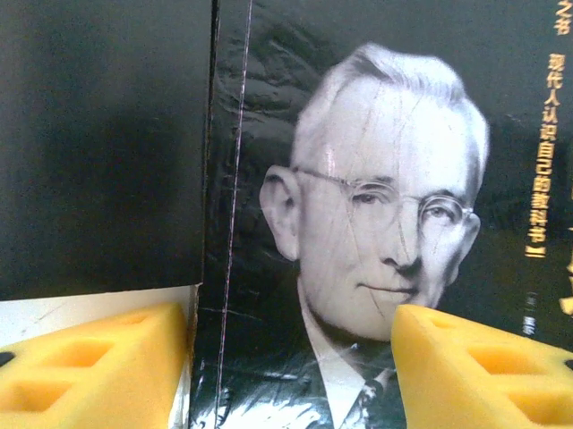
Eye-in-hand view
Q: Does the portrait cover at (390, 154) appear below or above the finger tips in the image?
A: above
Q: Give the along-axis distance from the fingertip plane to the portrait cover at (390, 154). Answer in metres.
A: roughly 0.015 m
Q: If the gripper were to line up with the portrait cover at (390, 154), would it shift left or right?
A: right
